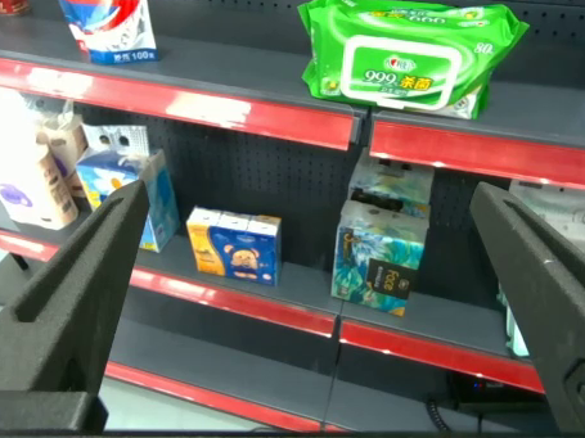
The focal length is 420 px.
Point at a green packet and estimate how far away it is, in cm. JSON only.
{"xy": [408, 54], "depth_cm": 42.2}
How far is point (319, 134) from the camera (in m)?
0.489
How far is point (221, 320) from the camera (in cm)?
109.6
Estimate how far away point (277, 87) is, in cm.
50.7
